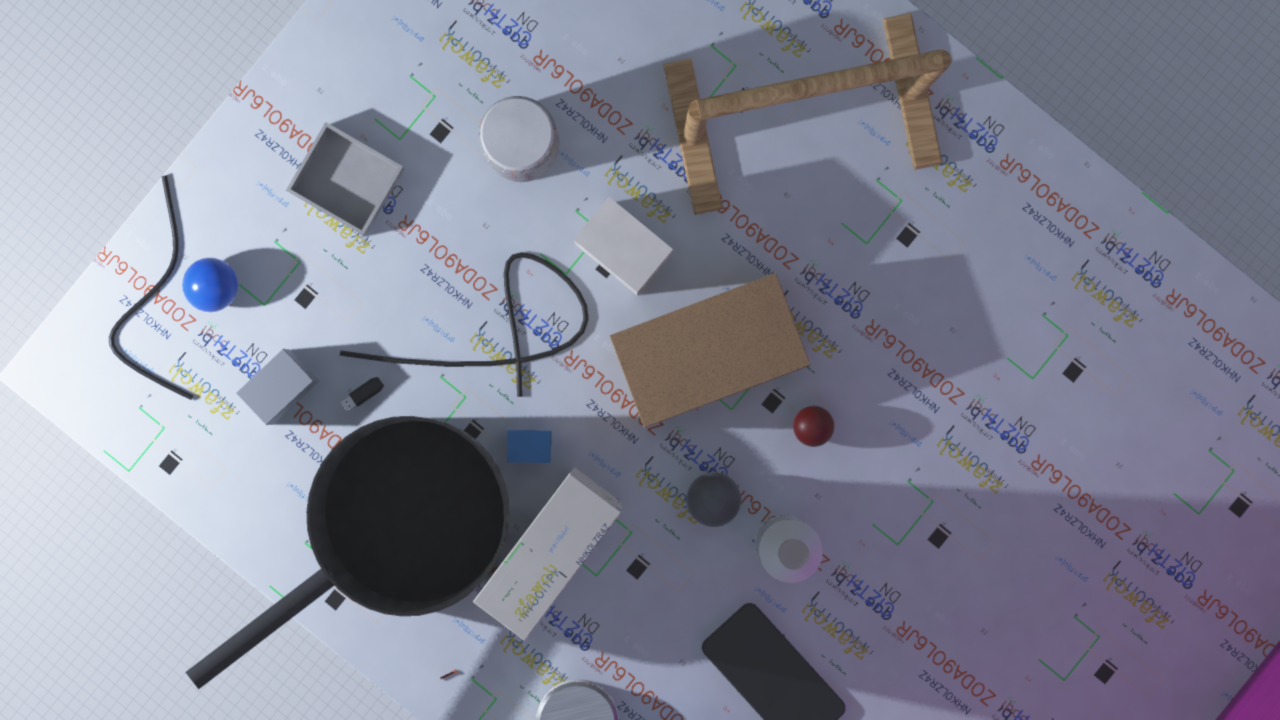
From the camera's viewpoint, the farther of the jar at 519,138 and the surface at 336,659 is the surface at 336,659.
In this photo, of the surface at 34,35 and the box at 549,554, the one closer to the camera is the box at 549,554.
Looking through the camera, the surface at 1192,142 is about 3.51 m away.
